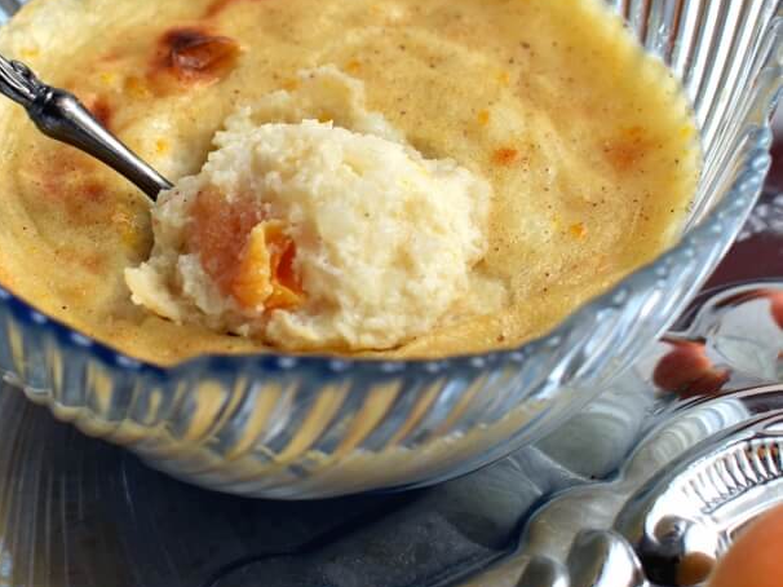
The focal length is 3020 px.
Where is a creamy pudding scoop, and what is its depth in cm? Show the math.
Pixel: (313, 229)
Opposite edges: (125, 274), (487, 211)
Size in the image = √((487 − 125)² + (274 − 211)²) = 367 px
Physical size ≈ 4.5 cm
Depth = focal length × physical size / size in the image = 3020 × 4.5 / 367 = 37.0 cm
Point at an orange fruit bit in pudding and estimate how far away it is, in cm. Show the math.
Pixel: (246, 254)
Opposite edges: (198, 194), (292, 307)
Size in the image = √((292 − 198)² + (307 − 194)²) = 147 px
Physical size ≈ 1.8 cm
Depth = focal length × physical size / size in the image = 3020 × 1.8 / 147 = 37.0 cm
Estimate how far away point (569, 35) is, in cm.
40.4
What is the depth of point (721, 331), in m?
0.397
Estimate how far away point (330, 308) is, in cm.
36.4
